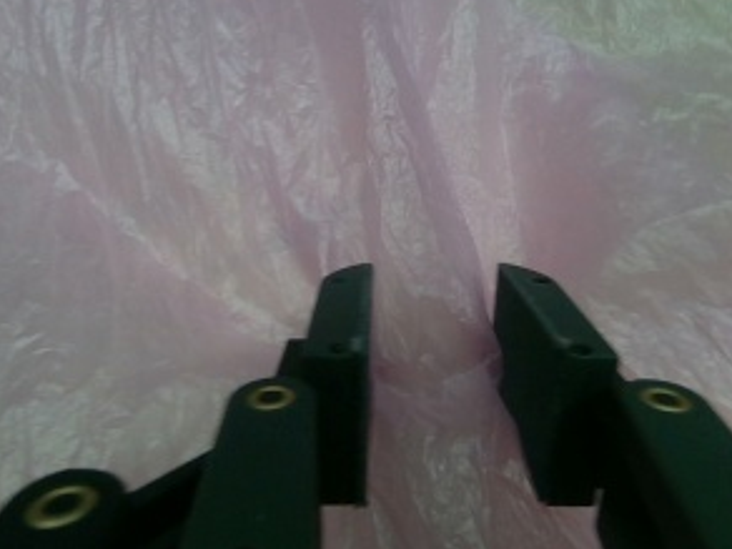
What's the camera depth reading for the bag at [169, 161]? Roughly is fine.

About 14cm

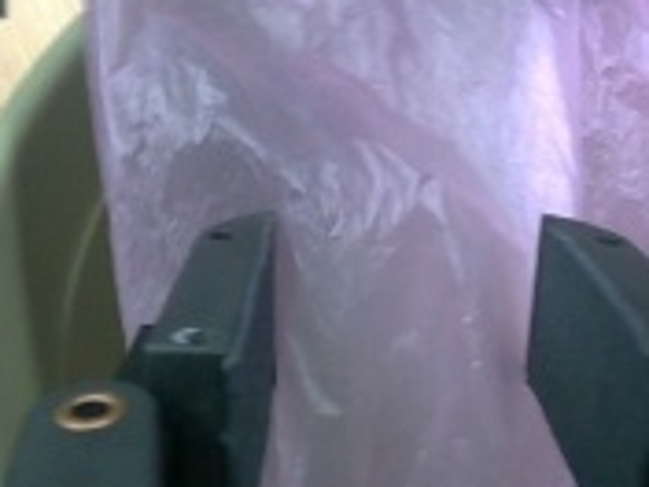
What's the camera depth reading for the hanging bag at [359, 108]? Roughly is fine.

About 13cm

